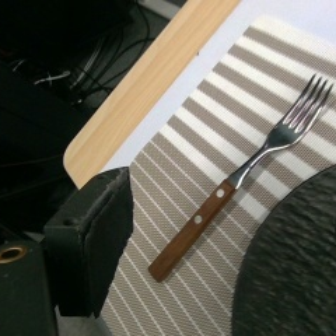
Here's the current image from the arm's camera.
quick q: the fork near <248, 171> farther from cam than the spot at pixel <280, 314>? yep
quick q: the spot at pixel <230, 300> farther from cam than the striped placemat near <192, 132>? nope
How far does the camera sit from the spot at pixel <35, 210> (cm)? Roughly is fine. The depth is 118 centimetres.
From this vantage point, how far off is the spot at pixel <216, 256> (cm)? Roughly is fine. It's roughly 23 centimetres from the lens.
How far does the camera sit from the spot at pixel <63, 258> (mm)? Estimated at 69 millimetres.
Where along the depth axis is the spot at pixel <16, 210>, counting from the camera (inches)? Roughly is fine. Approximately 44 inches.
